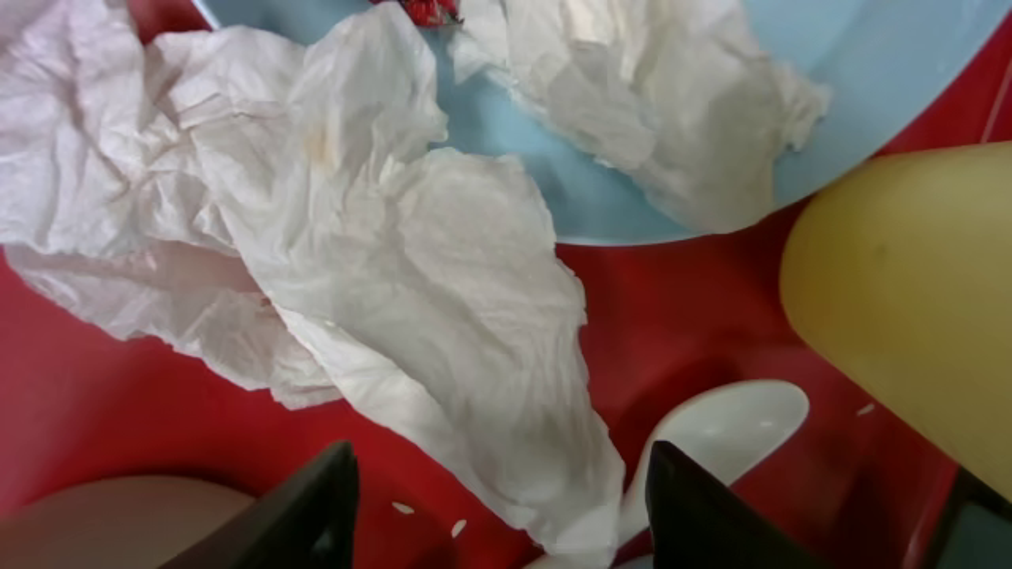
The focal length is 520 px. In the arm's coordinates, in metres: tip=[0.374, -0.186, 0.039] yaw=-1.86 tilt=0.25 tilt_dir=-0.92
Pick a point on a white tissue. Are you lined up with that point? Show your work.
White tissue: pixel (241, 218)
Spot straight below the gripper: (501, 467)
Error right in the picture ~ -0.042 m
Error up in the picture ~ 0.046 m
Picture right, in the arm's axes = (cos(yaw), sin(yaw)) = (cos(-1.86), sin(-1.86)) = (-0.285, -0.958)
Picture up, in the arm's axes = (-sin(yaw), cos(yaw)) = (0.958, -0.285)
Move = error right * picture right + error up * picture up = -0.042 * (-0.285, -0.958) + 0.046 * (0.958, -0.285) = (0.056, 0.027) m
Target = tip + move = (0.374, -0.186) + (0.056, 0.027) = (0.430, -0.159) m
Length of the move = sqrt(0.056**2 + 0.027**2) = 0.062 m
Lined up (within 0.02 m)? 0.062 >= 0.02, so no
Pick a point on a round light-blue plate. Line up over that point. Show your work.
Round light-blue plate: pixel (887, 49)
Spot straight below the gripper: (501, 467)
Error right in the picture ~ 0.094 m
Error up in the picture ~ 0.081 m
Picture right, in the arm's axes = (cos(yaw), sin(yaw)) = (cos(-1.86), sin(-1.86)) = (-0.285, -0.958)
Picture up, in the arm's axes = (-sin(yaw), cos(yaw)) = (0.958, -0.285)
Move = error right * picture right + error up * picture up = 0.094 * (-0.285, -0.958) + 0.081 * (0.958, -0.285) = (0.051, -0.113) m
Target = tip + move = (0.374, -0.186) + (0.051, -0.113) = (0.425, -0.299) m
Length of the move = sqrt(0.051**2 + (-0.113)**2) = 0.124 m
Lined up already (within 0.02 m)? 0.124 >= 0.02, so no
